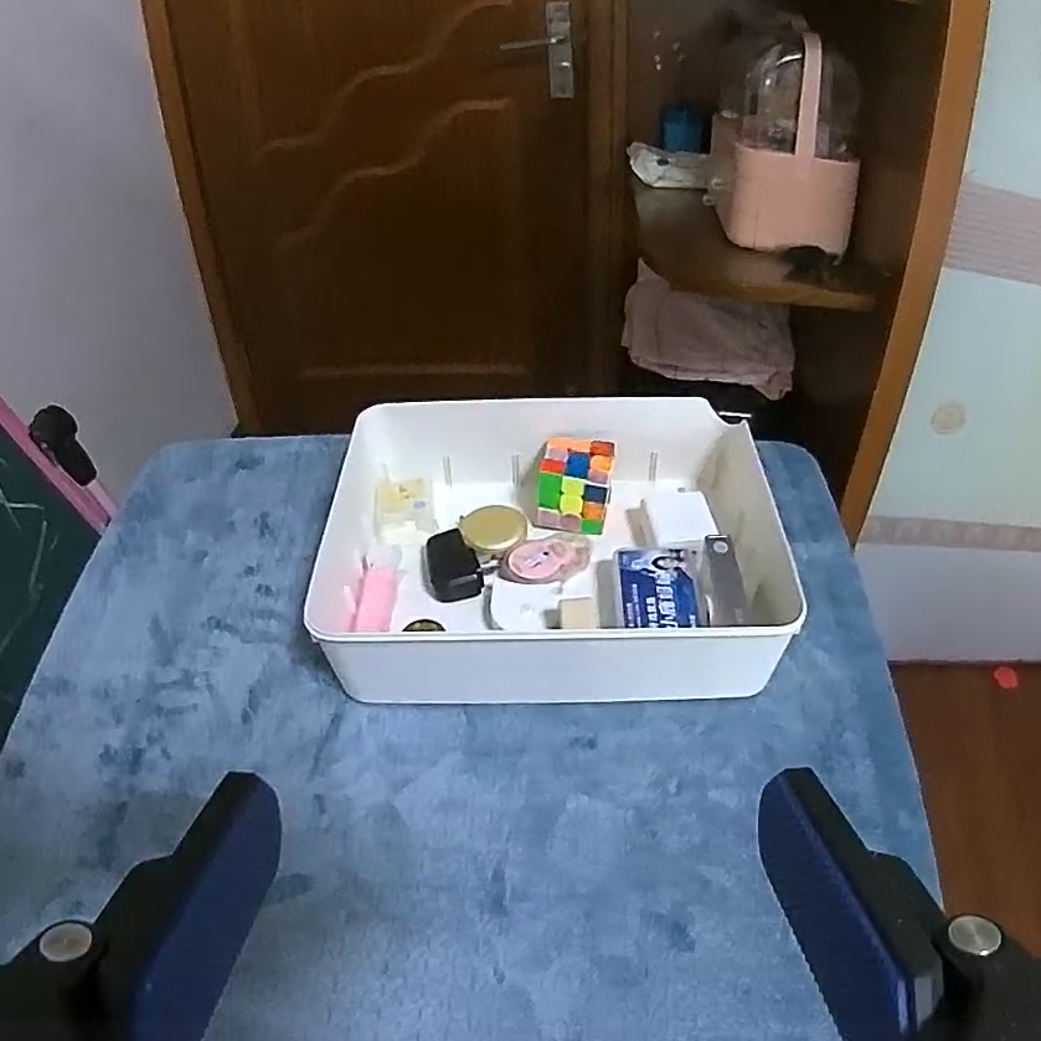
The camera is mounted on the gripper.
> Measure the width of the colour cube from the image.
5.7 centimeters.
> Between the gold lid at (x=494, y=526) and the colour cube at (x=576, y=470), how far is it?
7.8 centimeters.
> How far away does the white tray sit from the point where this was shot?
63.1 centimeters.
